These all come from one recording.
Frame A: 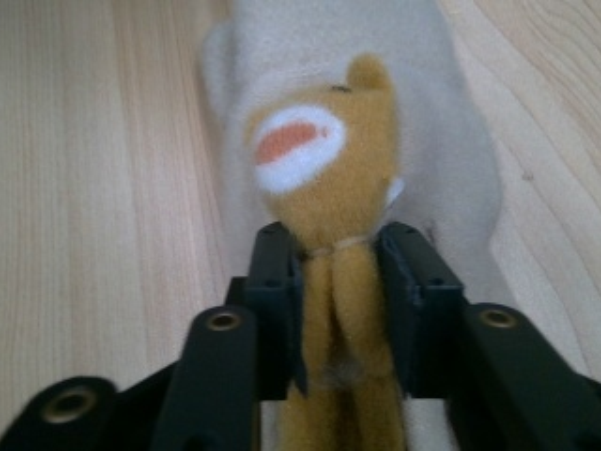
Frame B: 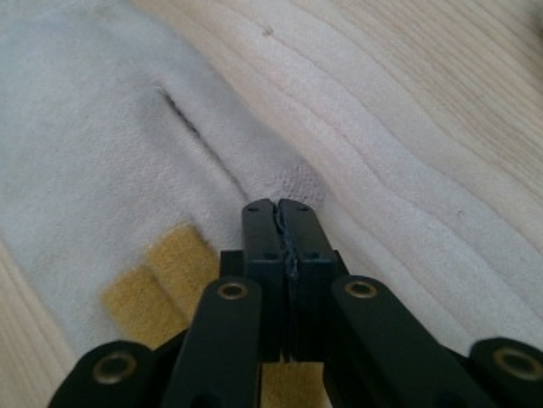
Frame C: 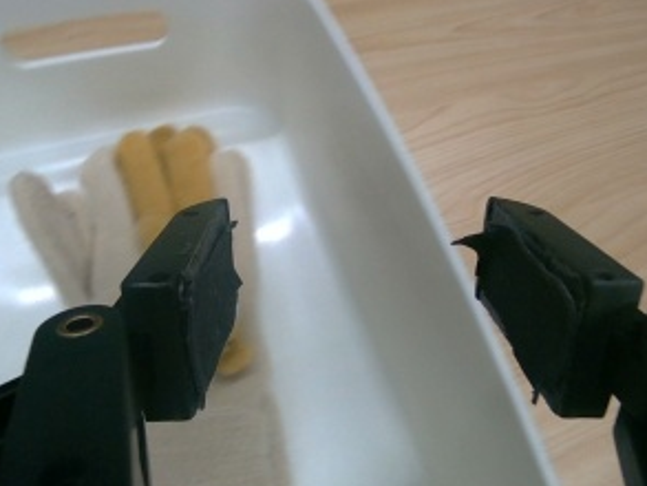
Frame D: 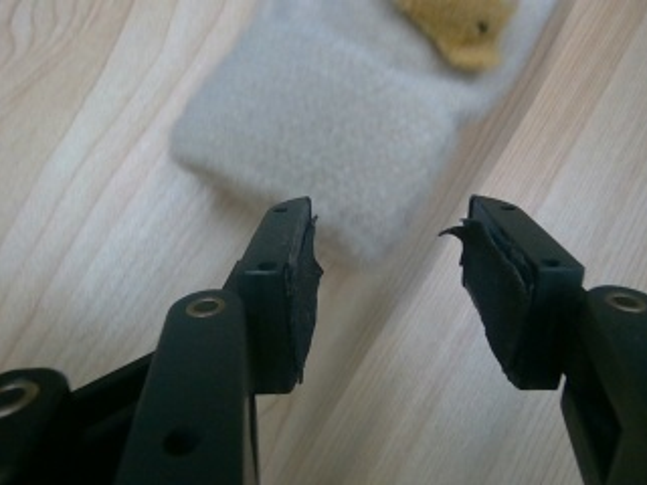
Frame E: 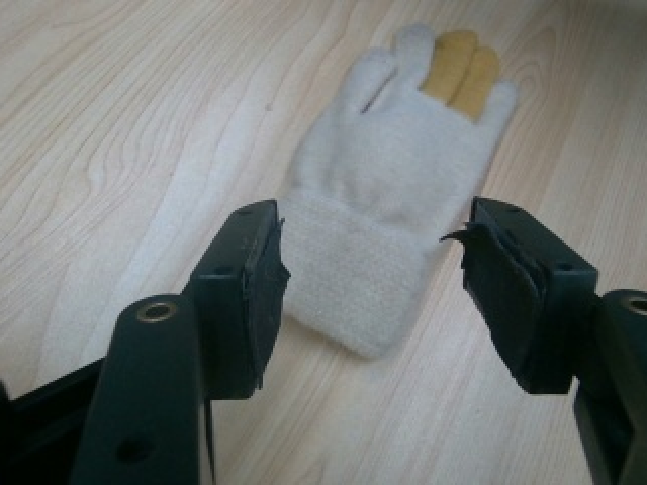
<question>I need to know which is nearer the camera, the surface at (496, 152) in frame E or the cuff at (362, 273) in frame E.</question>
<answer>The cuff at (362, 273) in frame E</answer>
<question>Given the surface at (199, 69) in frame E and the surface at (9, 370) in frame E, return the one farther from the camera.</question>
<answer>The surface at (199, 69) in frame E</answer>
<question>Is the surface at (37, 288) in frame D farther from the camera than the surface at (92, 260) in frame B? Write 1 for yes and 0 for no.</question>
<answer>1</answer>
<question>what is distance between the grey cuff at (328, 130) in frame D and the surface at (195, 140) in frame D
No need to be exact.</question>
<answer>Roughly 41 mm</answer>
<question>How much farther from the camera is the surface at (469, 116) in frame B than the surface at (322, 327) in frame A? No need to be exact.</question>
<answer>41 mm</answer>
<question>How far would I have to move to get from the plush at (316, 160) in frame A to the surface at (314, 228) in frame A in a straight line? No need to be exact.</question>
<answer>Roughly 15 mm</answer>
